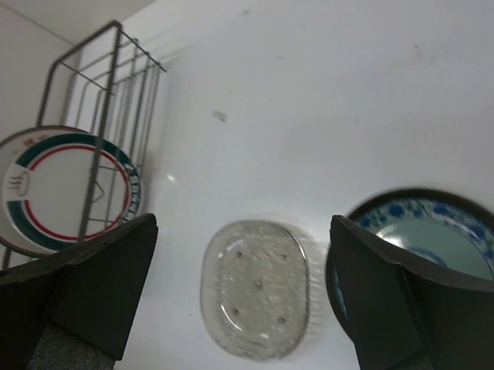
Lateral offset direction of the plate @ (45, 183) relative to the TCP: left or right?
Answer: left
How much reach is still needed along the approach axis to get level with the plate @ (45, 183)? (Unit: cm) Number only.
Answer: 19.2
